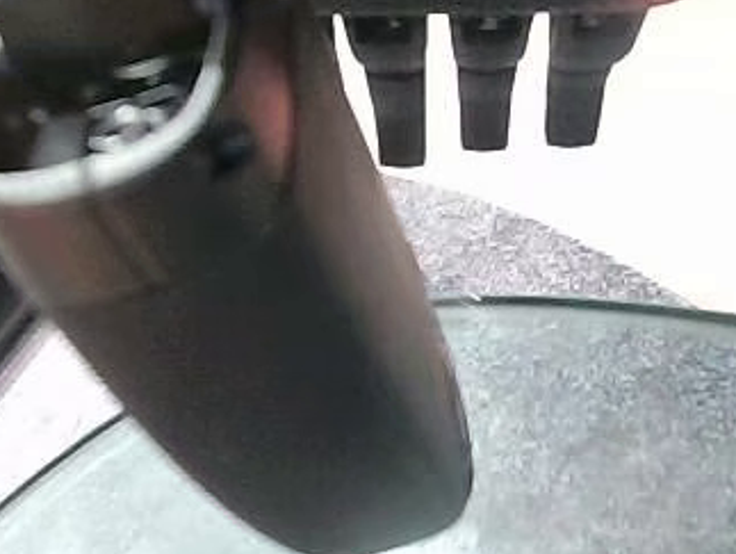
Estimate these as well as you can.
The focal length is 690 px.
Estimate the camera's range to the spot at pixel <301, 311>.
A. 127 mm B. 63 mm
B
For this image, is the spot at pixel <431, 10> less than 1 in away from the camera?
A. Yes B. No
B
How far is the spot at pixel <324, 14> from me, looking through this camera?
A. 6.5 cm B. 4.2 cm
A
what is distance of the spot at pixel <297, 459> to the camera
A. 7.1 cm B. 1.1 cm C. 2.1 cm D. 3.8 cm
A
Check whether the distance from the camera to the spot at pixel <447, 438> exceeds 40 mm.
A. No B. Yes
B
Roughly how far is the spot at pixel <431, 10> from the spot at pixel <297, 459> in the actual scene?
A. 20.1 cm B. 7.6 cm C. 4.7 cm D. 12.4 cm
C
